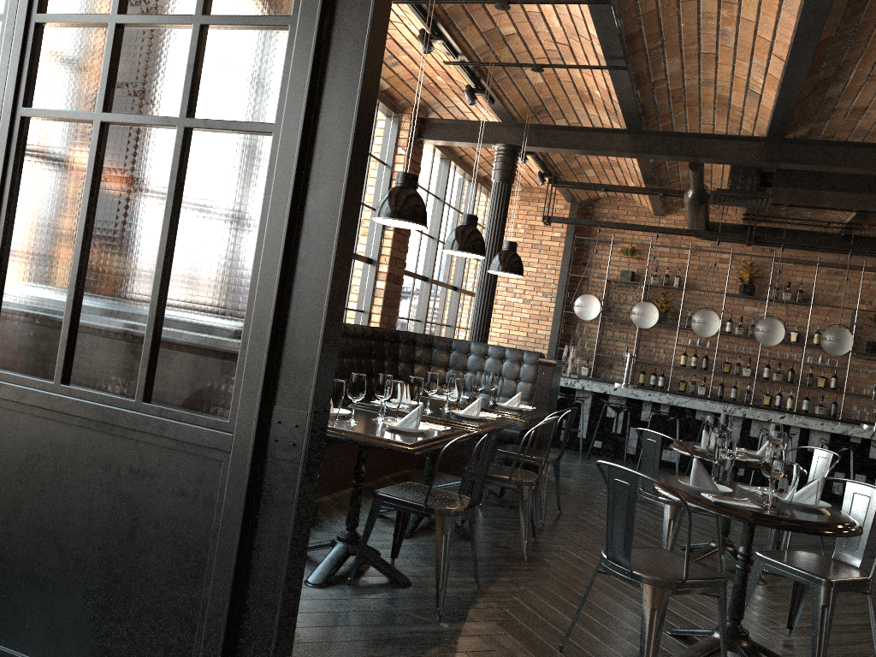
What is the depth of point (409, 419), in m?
3.76
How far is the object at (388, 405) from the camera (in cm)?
480.1
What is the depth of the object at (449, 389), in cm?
501.9
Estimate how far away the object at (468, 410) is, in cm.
485.8
